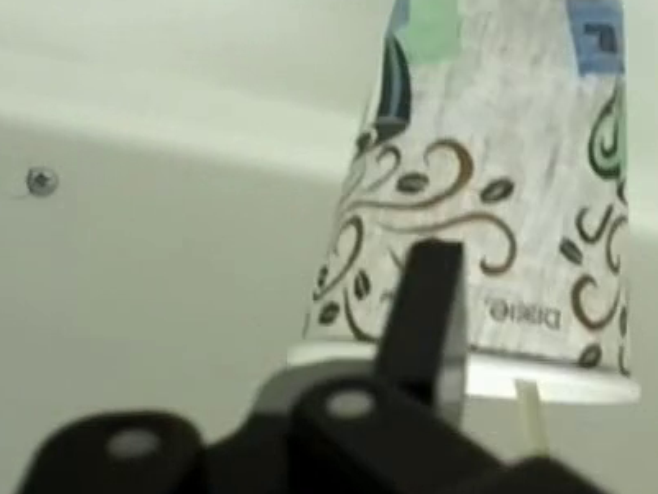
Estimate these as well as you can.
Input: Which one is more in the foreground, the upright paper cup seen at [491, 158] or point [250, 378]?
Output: The upright paper cup seen at [491, 158]
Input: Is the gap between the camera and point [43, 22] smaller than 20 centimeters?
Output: No
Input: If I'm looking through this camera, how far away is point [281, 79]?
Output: About 46.8 centimeters
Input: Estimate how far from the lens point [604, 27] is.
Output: About 30.0 centimeters
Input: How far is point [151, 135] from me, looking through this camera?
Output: About 55.7 centimeters
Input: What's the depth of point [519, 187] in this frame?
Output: About 28.3 centimeters
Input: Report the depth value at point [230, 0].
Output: About 39.0 centimeters
